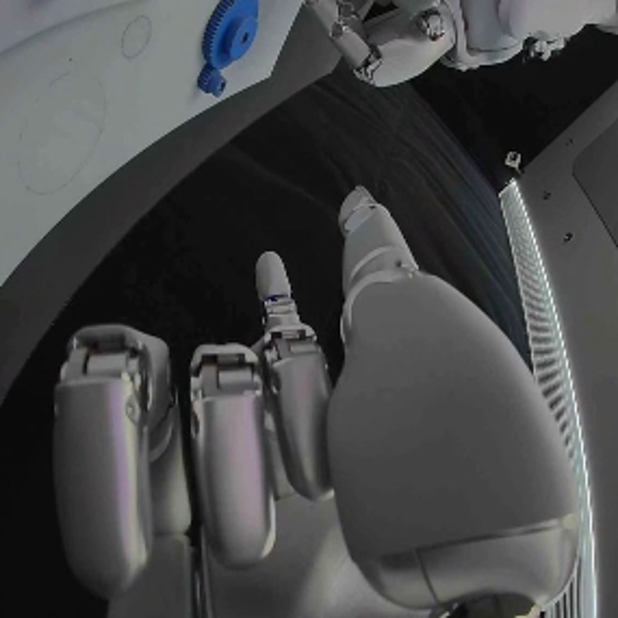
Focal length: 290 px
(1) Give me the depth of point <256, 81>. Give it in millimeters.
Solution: Around 343mm.
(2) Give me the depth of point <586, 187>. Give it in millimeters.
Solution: Around 1545mm.
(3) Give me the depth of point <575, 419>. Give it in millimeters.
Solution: Around 1207mm.
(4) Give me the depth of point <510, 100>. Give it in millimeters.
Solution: Around 1976mm.
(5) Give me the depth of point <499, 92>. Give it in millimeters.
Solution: Around 1968mm.
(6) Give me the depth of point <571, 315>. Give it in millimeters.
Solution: Around 1472mm.
